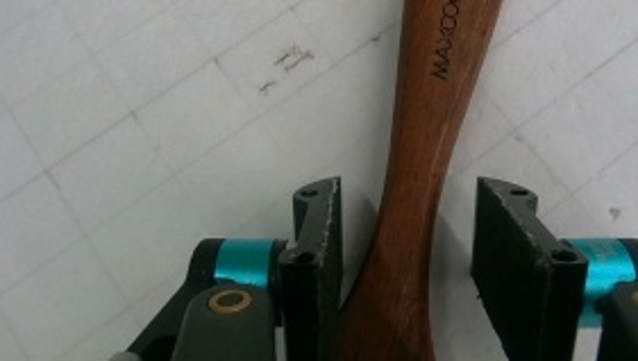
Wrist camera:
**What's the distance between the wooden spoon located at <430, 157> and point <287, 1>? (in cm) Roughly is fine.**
6 cm

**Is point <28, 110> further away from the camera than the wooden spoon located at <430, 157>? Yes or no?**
Yes

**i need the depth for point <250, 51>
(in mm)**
125 mm

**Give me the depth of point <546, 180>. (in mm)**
110 mm

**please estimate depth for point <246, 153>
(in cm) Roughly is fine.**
12 cm

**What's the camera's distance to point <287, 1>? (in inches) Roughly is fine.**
5 in

